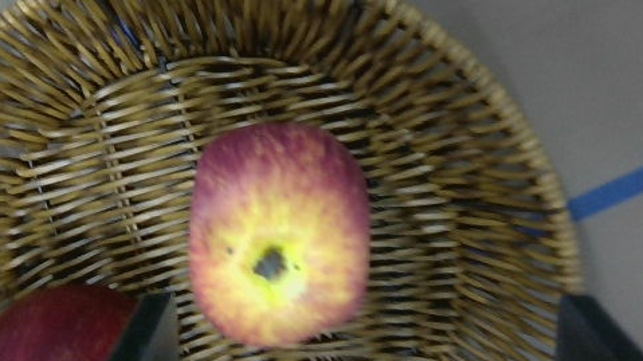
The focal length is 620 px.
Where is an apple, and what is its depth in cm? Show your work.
Pixel: (278, 234)
Edges: (279, 122), (279, 346)
Apparent span = 346 − 122 = 224 px
Real span ≈ 6.7 cm
Depth = focal length × real span / apparent span = 620 × 6.7 / 224 = 18.5 cm
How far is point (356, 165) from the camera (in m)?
0.202
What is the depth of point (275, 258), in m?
0.179
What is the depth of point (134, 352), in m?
0.121
